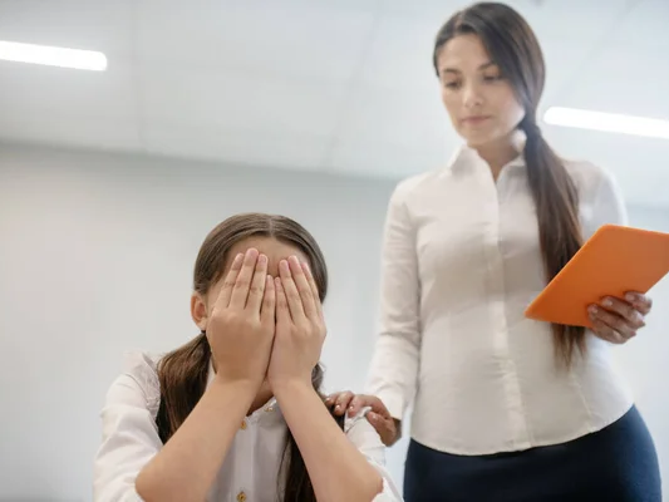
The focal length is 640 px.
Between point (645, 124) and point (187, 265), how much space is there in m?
2.19

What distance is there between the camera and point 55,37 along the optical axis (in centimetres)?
236

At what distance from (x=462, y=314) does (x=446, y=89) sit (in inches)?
14.8

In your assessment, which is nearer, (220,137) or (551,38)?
(551,38)

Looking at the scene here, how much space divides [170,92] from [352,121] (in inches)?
31.7

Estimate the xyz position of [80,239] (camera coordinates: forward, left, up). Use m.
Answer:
(3.01, 1.20, 0.06)

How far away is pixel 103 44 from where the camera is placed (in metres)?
2.40

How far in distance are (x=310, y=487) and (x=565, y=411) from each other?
0.35 metres

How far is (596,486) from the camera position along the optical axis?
0.81 meters

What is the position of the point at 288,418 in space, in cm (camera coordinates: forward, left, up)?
(70, 5, -18)

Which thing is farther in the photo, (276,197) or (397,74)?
(276,197)

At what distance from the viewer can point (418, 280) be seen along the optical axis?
3.47ft

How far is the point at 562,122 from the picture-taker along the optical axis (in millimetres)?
2885

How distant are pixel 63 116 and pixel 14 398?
1258 mm

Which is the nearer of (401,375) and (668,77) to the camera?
(401,375)

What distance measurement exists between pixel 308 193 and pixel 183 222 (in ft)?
2.10

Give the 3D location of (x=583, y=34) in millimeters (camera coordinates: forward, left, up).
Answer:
(2367, -910, 793)

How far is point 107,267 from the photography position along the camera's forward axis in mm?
2984

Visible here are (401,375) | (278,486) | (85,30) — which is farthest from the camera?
(85,30)

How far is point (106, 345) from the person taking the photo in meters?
2.86

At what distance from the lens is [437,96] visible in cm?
271

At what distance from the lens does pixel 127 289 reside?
296cm

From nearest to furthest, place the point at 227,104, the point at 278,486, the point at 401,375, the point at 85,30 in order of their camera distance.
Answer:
the point at 278,486
the point at 401,375
the point at 85,30
the point at 227,104
